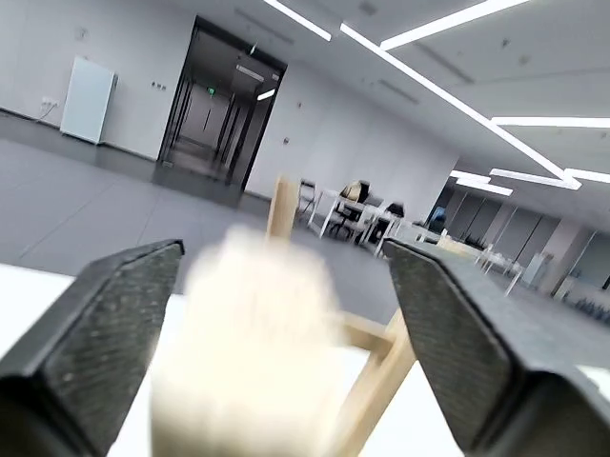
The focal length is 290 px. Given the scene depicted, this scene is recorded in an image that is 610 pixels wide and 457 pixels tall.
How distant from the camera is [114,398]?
0.071 meters

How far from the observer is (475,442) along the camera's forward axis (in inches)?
2.56

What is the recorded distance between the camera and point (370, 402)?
24.5 cm

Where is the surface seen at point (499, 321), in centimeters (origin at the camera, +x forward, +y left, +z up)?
(6.2, -4.3, -1.8)

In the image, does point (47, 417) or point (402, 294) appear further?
point (402, 294)

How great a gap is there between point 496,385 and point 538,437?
0.033 feet

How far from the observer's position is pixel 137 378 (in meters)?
0.080

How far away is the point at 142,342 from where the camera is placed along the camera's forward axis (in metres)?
0.081

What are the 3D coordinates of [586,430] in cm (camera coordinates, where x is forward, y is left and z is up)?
(4.6, -4.7, -3.2)

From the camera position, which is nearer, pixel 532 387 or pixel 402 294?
pixel 532 387

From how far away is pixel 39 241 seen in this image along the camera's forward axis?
1619 millimetres

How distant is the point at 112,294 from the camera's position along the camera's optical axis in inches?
2.73

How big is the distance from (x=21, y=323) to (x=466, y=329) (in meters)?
0.438

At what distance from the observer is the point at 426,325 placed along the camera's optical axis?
79 mm

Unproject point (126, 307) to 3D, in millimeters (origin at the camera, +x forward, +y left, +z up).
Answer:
(74, 44, -18)

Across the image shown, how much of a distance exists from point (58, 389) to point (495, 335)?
8.7 centimetres

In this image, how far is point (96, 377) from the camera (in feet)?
0.214

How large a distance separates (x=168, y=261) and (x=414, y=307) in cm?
7.8

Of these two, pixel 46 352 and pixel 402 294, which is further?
pixel 402 294

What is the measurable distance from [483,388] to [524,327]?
0.052ft
